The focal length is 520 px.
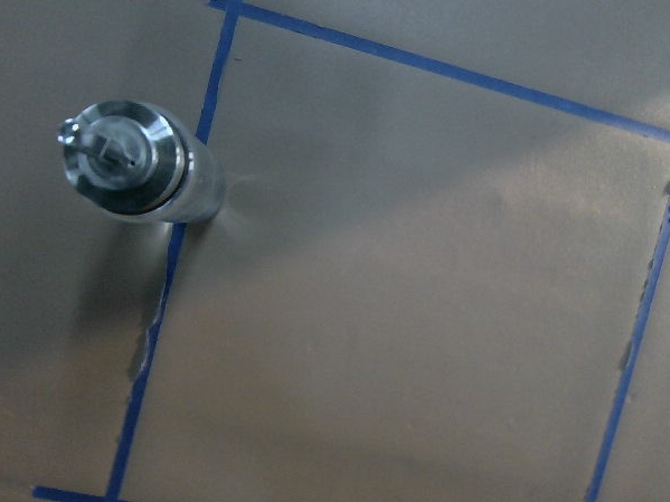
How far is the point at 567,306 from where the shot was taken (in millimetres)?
446

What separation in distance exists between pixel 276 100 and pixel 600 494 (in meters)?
0.444

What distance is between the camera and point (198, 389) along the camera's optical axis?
40.9 centimetres

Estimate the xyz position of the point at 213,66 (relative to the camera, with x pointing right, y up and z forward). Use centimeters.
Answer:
(-9.3, 14.1, 39.4)

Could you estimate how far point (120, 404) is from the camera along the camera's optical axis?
1.323 feet

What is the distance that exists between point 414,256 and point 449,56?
16.5 centimetres

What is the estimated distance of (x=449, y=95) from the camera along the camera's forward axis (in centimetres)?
41.8

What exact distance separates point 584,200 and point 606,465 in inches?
9.39

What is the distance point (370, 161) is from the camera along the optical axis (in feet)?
1.359

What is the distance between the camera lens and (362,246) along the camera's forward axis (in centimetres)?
41.9

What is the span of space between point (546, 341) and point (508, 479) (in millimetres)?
124

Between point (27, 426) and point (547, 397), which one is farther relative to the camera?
point (547, 397)

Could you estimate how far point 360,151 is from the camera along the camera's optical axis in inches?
16.24

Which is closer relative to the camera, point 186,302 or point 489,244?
point 186,302

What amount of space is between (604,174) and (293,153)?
26.7cm

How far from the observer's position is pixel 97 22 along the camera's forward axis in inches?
14.99

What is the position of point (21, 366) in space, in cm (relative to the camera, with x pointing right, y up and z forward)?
(-23.5, -8.6, 39.2)

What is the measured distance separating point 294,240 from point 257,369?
107mm

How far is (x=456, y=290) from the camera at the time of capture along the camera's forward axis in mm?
432

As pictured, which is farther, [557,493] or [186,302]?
[557,493]

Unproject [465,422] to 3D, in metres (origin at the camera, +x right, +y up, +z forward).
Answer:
(0.111, -0.146, 0.441)
